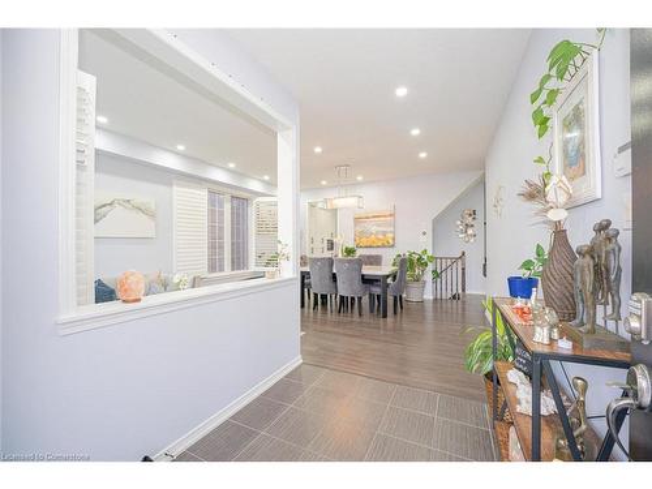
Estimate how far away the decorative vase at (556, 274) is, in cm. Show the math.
Edge pixels: (560, 228), (560, 321)
True size ≈ 34.0 cm
Size in the image = 321 - 228 = 93 px
Focal length ≈ 270 px
Distance = focal length · true size / size in the image = 270 · 34.0 / 93 = 98.7 cm
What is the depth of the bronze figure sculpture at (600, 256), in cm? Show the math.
Edge pixels: (601, 219), (598, 304)
True size ≈ 25.2 cm
Size in the image = √((601 - 598)² + (304 - 219)²) = 85 px
Distance = focal length · true size / size in the image = 270 · 25.2 / 85 = 80.0 cm
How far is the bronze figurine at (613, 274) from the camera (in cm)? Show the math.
Edge pixels: (612, 227), (615, 321)
True size ≈ 26.6 cm
Size in the image = √((615 - 612)² + (321 - 227)²) = 94 px
Distance = focal length · true size / size in the image = 270 · 26.6 / 94 = 76.4 cm
